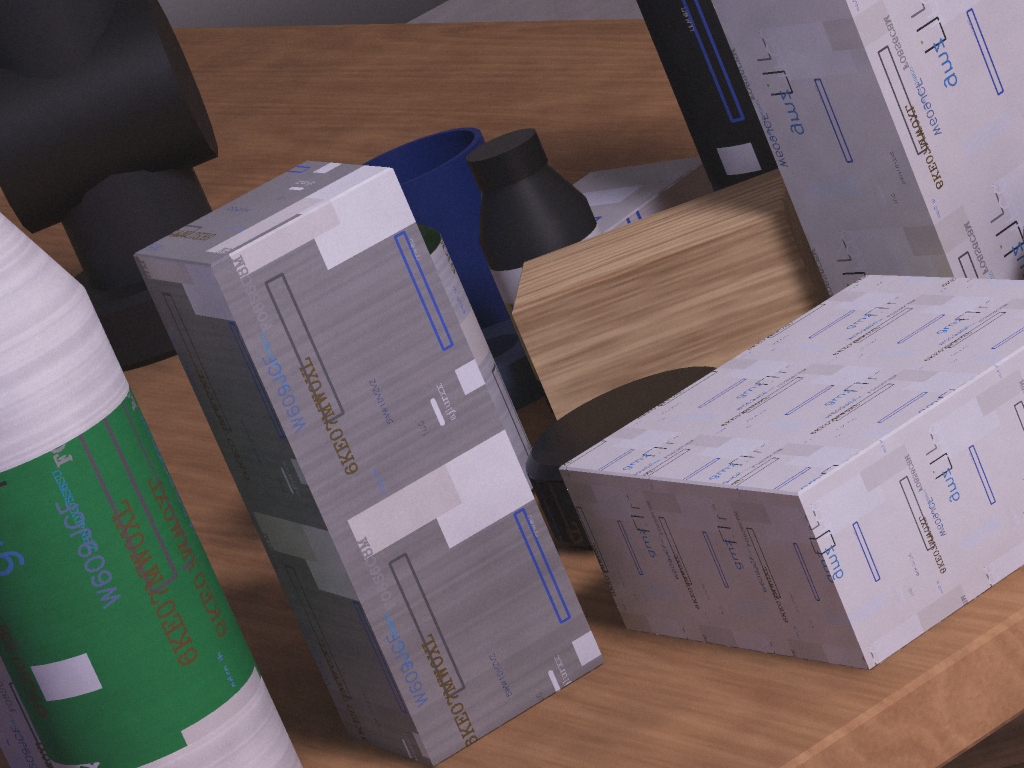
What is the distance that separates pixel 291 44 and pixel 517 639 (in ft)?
4.117

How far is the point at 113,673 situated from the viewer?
4.589 feet

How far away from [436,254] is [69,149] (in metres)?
0.465

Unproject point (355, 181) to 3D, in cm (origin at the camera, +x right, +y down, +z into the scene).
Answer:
(-5.1, -6.6, 139.3)

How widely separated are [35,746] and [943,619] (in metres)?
0.338

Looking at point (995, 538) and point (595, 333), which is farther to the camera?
point (595, 333)

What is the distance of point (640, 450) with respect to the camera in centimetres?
142.9

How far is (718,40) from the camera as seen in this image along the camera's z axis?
5.736ft

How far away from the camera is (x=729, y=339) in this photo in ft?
5.339

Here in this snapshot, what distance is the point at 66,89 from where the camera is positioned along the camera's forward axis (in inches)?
79.79

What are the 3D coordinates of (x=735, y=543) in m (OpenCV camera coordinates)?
(0.072, 0.051, 1.375)

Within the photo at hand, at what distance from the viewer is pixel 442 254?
1.613m

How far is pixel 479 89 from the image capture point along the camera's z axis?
2321mm

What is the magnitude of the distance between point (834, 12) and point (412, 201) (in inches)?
12.74

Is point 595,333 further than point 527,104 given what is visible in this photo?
No

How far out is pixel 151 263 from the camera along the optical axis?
4.632 ft

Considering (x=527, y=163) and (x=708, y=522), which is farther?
(x=527, y=163)
